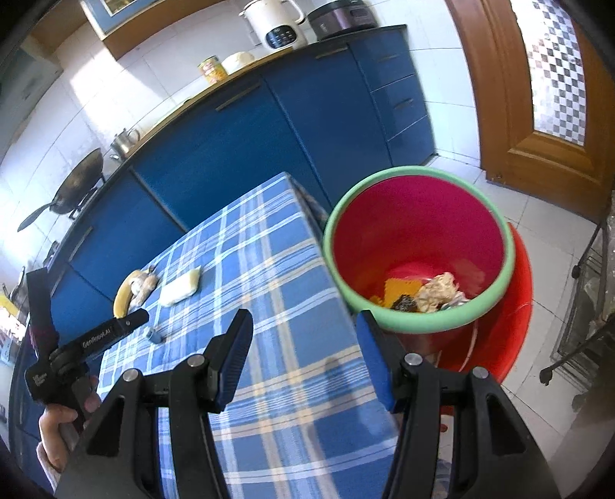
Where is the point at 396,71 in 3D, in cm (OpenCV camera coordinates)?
(40.0, -80.9, 75.8)

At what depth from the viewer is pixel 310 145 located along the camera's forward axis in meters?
0.753

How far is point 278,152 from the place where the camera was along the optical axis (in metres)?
0.709

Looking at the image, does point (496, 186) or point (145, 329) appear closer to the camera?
point (145, 329)

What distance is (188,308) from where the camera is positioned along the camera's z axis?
1.046 ft

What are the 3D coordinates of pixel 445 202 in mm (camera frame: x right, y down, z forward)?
(218, -80, 317)

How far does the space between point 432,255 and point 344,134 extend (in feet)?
1.964

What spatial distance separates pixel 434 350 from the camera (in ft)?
1.168

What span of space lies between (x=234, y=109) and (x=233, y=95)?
4.6 cm

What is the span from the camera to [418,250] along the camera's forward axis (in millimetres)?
427

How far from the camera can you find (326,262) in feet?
0.897

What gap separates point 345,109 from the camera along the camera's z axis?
747mm

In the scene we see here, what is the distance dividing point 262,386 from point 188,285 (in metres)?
0.205

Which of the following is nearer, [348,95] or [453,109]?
[348,95]

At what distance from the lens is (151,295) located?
1.338 feet

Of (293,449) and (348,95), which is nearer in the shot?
(293,449)

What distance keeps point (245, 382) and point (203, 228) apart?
0.368 m
